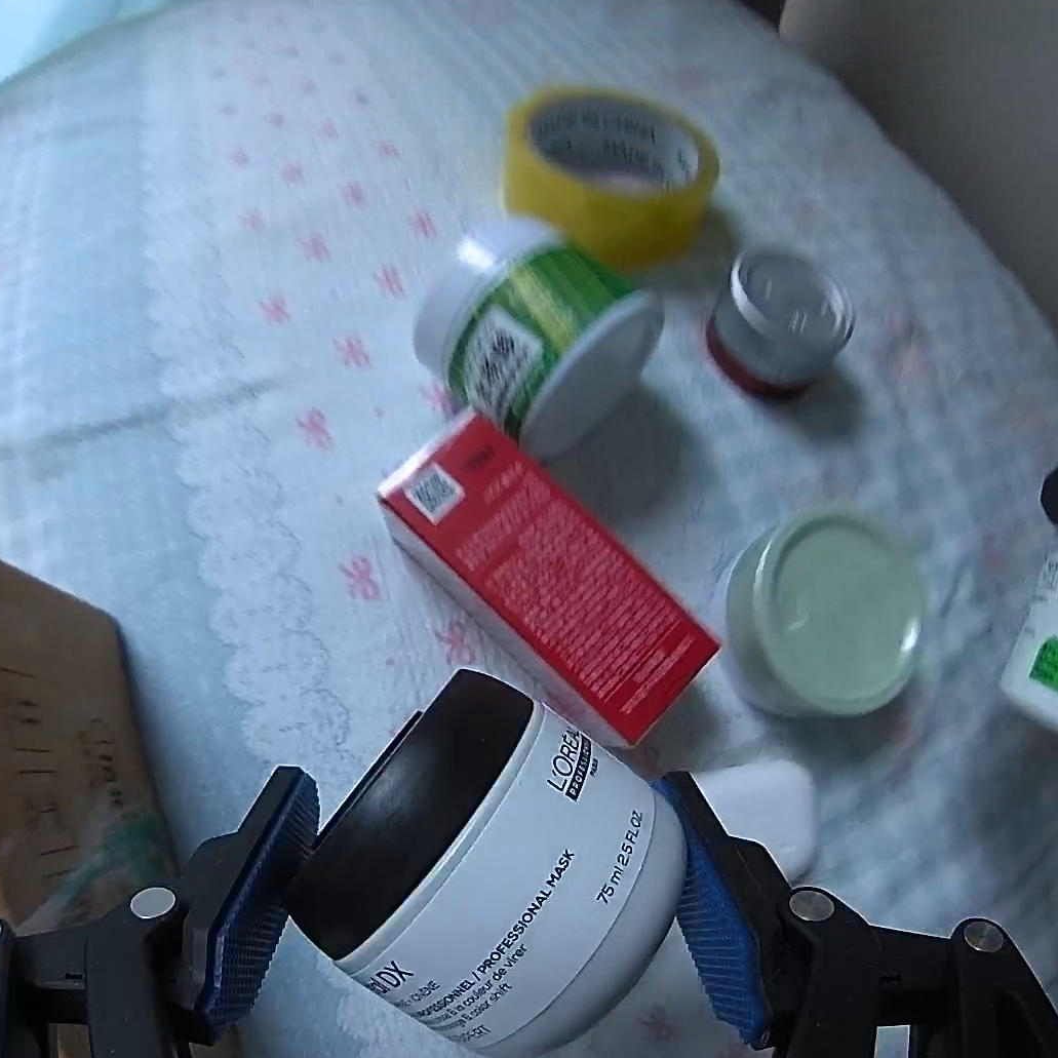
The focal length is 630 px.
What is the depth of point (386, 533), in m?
0.227
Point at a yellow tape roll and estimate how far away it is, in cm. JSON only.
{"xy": [624, 174], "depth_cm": 26.3}
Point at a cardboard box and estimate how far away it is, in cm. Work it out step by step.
Position in the image: (544, 578)
Endpoints: (419, 452), (668, 705)
Apparent span = sqrt((668 - 419)^2 + (705 - 452)^2) = 355 px
Actual span ≈ 11.0 cm
Depth = focal length * actual span / apparent span = 630 * 11.0 / 355 = 19.5 cm
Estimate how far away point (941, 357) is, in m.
0.250
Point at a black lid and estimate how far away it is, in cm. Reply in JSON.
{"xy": [435, 772], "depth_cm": 7.8}
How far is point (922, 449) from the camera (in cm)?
23.8
